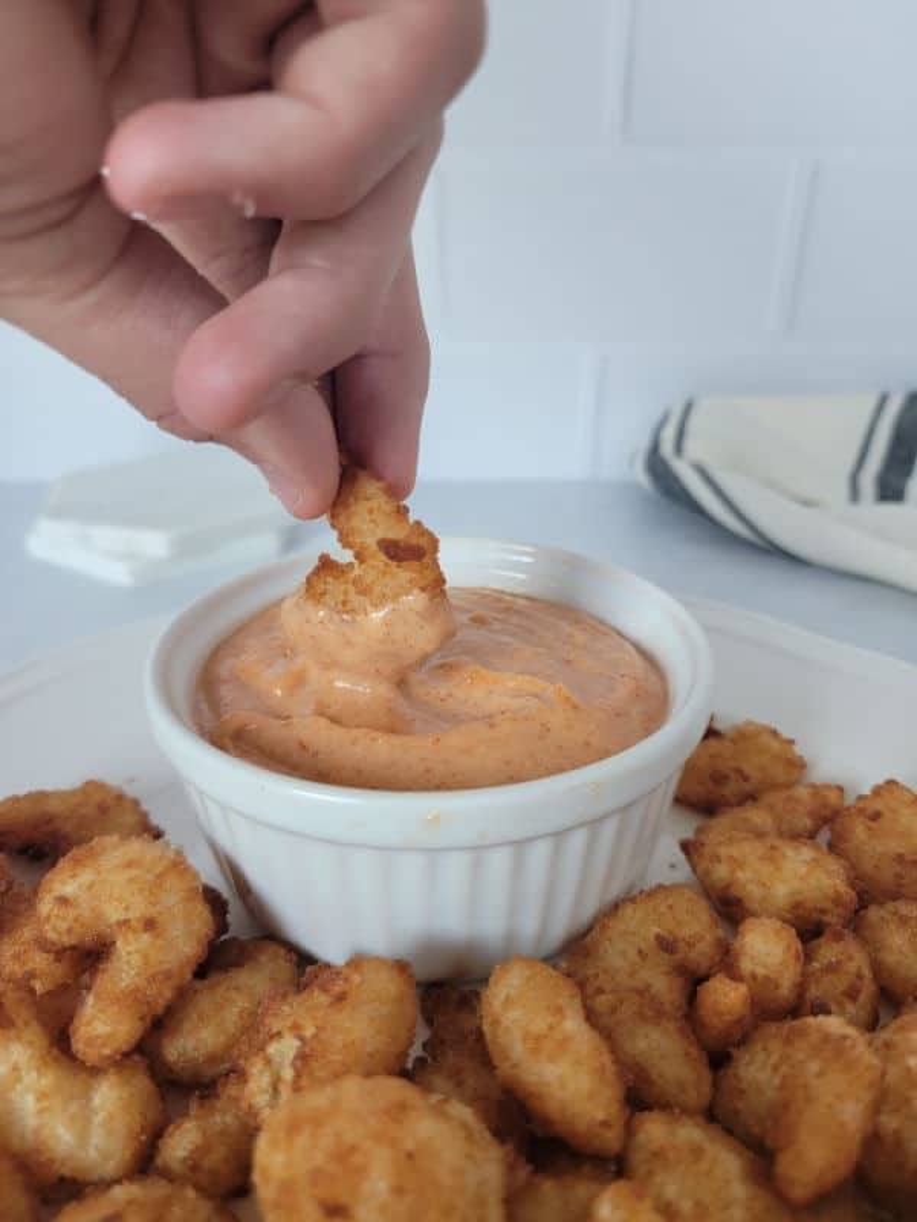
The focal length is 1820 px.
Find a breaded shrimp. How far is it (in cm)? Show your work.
Location: (651, 990)
Opposite edges: (642, 892), (662, 1106)
Size in pixels = √((662 - 642)² + (1106 - 892)²) = 215 px
Physical size ≈ 3.3 cm
Distance from the camera = focal length × physical size / size in pixels = 1820 × 3.3 / 215 = 27.9 cm
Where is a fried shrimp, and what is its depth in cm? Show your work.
Location: (127, 931)
Opposite edges: (115, 1059), (130, 839)
Size in pixels = √((130 - 115)² + (1059 - 839)²) = 221 px
Physical size ≈ 3.3 cm
Distance from the camera = focal length × physical size / size in pixels = 1820 × 3.3 / 221 = 27.2 cm
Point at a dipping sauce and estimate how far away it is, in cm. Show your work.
Location: (430, 689)
Opposite edges: (200, 694), (664, 689)
Size in pixels = √((664 - 200)² + (694 - 689)²) = 464 px
Physical size ≈ 7.6 cm
Distance from the camera = focal length × physical size / size in pixels = 1820 × 7.6 / 464 = 29.8 cm
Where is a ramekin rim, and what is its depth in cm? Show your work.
Location: (428, 798)
Opposite edges: (149, 715), (708, 692)
Size in pixels = √((708 - 149)² + (715 - 692)²) = 559 px
Physical size ≈ 8.7 cm
Distance from the camera = focal length × physical size / size in pixels = 1820 × 8.7 / 559 = 28.3 cm
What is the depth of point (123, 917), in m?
0.275
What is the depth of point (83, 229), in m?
0.277
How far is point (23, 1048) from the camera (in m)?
0.260
